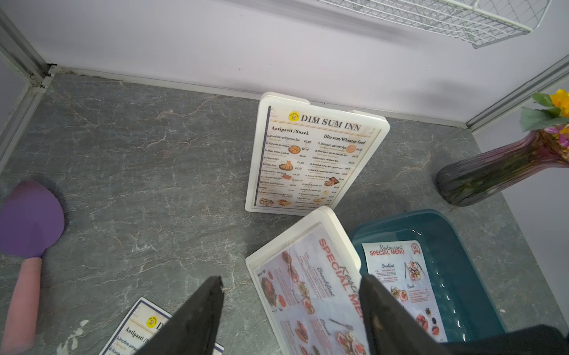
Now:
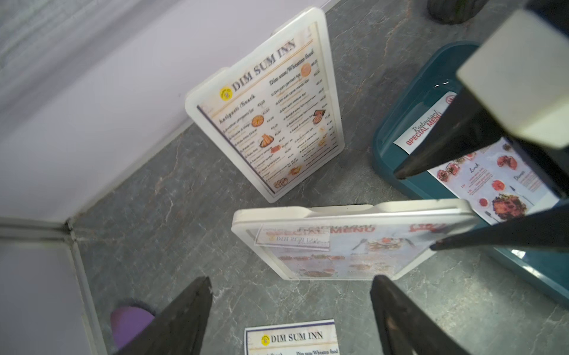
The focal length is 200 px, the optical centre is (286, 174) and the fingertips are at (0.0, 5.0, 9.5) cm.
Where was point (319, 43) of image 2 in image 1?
[371, 142]
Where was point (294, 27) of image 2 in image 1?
[367, 121]
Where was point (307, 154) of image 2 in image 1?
[301, 199]
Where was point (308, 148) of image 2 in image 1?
[305, 196]
